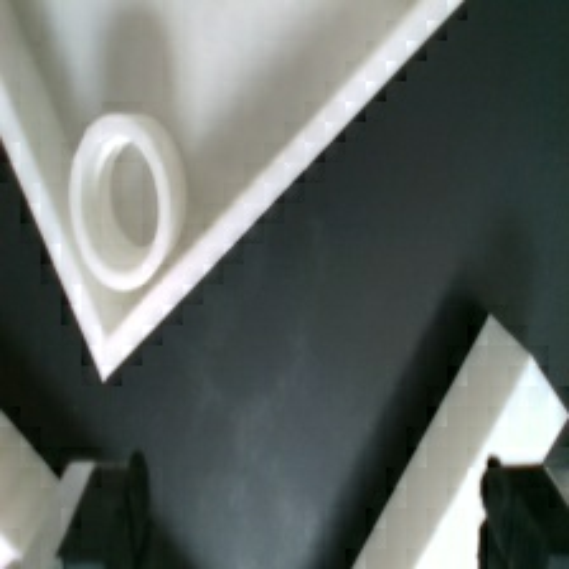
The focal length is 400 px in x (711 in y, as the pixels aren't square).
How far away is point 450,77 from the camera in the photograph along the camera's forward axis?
15.4 cm

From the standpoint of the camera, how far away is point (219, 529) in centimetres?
17.4

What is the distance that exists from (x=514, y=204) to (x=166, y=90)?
0.14 meters

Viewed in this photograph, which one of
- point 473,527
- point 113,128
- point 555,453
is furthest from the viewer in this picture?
point 555,453

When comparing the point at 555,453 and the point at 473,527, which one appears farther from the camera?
the point at 555,453

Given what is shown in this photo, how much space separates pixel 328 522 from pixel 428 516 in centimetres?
4.3

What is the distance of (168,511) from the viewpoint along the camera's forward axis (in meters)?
0.17

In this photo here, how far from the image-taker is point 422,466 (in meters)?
0.16

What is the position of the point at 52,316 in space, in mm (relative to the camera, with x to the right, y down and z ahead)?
(-95, 8, 161)

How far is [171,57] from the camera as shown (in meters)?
0.15

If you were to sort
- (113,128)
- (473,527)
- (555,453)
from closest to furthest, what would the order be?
1. (113,128)
2. (473,527)
3. (555,453)

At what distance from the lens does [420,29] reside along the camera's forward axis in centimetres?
12.0

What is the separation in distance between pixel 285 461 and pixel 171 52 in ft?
0.34

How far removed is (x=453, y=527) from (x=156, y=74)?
14.5 cm

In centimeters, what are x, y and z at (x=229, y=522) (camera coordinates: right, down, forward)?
(-2.5, 5.9, 17.4)

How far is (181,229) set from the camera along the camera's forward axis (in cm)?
14.9

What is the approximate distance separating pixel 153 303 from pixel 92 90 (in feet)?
0.19

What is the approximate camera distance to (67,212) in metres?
0.14

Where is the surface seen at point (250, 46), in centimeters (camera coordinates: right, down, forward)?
(-1.4, -4.9, 15.0)

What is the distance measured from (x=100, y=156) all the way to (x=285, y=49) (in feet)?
0.23

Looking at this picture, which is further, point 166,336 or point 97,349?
point 166,336

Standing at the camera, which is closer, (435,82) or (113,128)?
(113,128)

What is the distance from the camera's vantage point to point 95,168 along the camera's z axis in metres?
0.13
